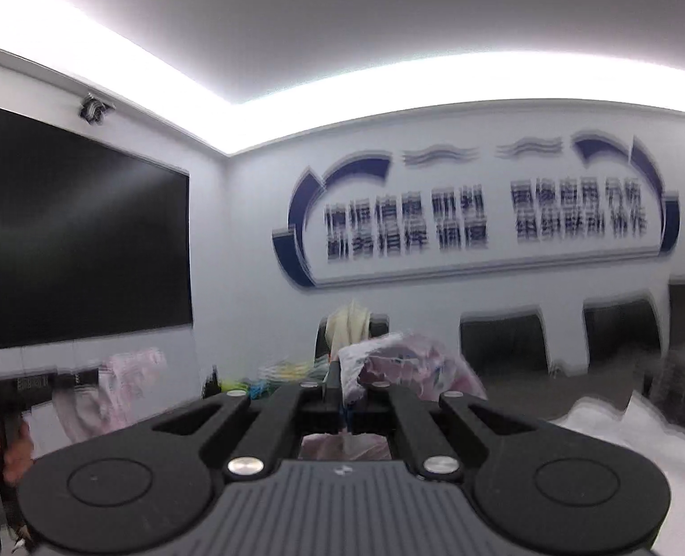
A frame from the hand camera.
Prompt: How far is the spot at pixel 331,179 located from the spot at pixel 271,139, in feet?
Response: approximately 2.7ft

Prompt: Would you say the spot at pixel 341,59 sits under 13ft away from the camera? Reply YES or NO.
Response: YES

Prompt: What's the depth to the spot at pixel 401,214, in feet?
Response: approximately 9.5ft

Prompt: Calculate the distance from the spot at pixel 338,86 to the spot at pixel 553,248. Give it in feet.
Response: approximately 8.0ft

Prompt: Please report the distance between the lens and the spot at pixel 338,86. Give it in feet.
Response: approximately 9.1ft

Prompt: How far from the camera would you say the spot at pixel 271,139 is, in feet?
Response: approximately 10.6ft

Prompt: What depth would a depth sensor at the camera report for the spot at pixel 263,247, in feet?
Response: approximately 10.8ft

